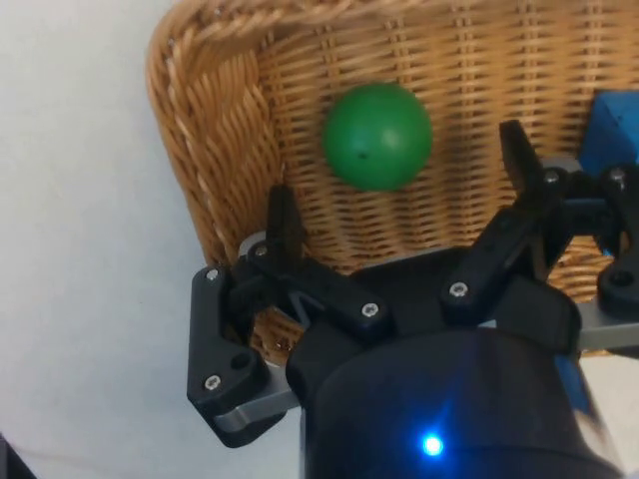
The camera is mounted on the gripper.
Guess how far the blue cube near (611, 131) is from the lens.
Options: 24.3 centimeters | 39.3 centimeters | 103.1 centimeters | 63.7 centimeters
24.3 centimeters
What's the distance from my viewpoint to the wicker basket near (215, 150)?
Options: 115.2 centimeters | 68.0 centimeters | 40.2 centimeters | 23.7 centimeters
23.7 centimeters
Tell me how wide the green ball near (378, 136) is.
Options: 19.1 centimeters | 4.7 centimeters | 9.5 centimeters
4.7 centimeters
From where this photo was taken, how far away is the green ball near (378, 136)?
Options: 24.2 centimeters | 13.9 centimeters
24.2 centimeters
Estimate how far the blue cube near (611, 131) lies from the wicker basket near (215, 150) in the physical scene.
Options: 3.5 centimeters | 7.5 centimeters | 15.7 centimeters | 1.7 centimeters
15.7 centimeters
